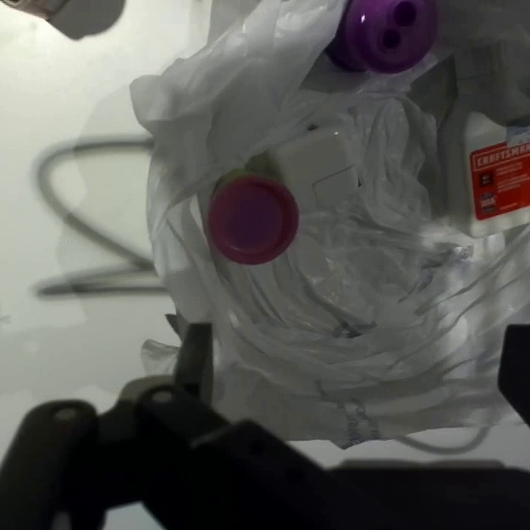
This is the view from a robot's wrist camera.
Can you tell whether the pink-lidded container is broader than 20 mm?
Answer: Yep.
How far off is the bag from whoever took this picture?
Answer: 372 mm.
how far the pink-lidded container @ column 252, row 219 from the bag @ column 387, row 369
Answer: 154 mm.
